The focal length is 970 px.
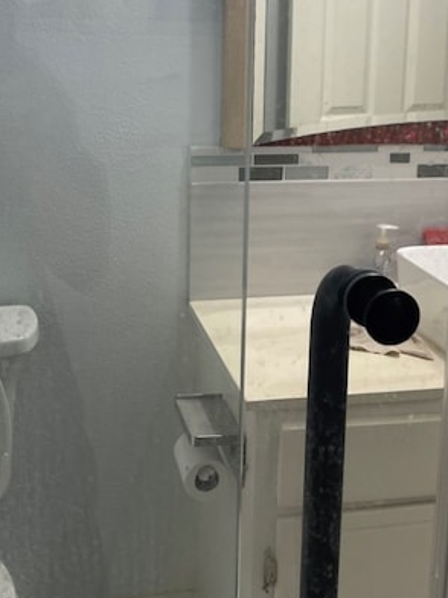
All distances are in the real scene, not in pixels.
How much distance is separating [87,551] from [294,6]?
601 mm

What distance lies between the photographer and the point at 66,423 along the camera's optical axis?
105 cm

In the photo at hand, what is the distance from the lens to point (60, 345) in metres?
1.05

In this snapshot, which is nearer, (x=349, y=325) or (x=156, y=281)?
(x=349, y=325)

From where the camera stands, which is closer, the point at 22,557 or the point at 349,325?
the point at 349,325

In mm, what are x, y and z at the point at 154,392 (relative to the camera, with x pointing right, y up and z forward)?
(-72, -97, 1037)

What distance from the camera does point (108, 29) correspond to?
3.14 feet

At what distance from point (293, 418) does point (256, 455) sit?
8 centimetres

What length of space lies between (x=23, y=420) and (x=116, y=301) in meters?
0.16

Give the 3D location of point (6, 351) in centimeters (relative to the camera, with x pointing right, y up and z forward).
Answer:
(-23, -5, 104)

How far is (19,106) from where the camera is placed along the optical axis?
0.96 meters

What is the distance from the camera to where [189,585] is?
1.03 m

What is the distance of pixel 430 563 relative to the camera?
944 mm

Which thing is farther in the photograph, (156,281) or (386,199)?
(156,281)

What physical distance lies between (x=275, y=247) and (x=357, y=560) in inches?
11.6

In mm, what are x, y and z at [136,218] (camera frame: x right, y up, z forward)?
(-93, 86, 1035)

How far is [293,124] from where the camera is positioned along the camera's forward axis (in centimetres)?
101

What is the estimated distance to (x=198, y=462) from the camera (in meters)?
1.02

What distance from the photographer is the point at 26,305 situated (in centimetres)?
103

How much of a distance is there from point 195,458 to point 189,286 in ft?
0.58

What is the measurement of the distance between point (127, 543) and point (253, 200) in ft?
1.37
